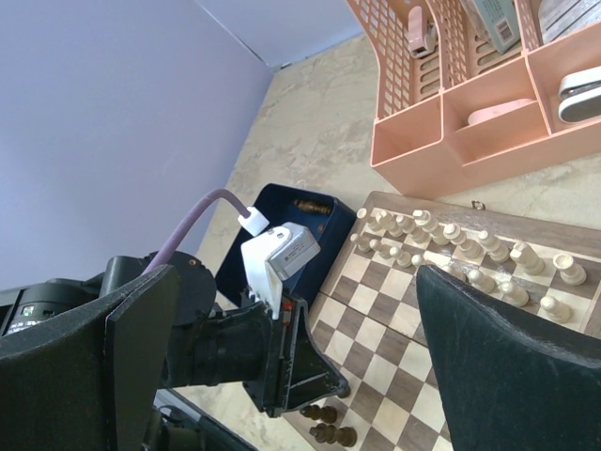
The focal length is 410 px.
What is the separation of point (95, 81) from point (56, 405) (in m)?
0.798

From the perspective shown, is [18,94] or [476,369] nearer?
[476,369]

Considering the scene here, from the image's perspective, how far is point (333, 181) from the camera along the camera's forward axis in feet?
2.033

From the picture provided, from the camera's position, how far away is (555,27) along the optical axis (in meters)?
0.431

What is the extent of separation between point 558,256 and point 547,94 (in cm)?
17.1

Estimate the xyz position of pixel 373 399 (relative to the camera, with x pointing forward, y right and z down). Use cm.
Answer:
(38.6, 7.0, 16.7)

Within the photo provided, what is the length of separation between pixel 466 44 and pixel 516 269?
0.327 meters

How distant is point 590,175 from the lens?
0.364m

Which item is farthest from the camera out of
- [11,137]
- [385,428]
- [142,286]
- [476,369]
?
[11,137]

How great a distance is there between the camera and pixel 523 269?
335 millimetres

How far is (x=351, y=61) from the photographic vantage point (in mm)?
741

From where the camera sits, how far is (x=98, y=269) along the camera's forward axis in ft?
2.414

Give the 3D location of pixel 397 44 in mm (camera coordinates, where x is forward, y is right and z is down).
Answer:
(563, 134, -249)

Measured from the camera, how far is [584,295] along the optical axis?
303mm

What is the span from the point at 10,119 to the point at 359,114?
0.563 meters

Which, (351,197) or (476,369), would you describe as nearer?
(476,369)

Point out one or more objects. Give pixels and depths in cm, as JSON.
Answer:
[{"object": "pale rows", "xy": [471, 249], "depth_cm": 37.3}]

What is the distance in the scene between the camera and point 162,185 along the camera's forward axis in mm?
816
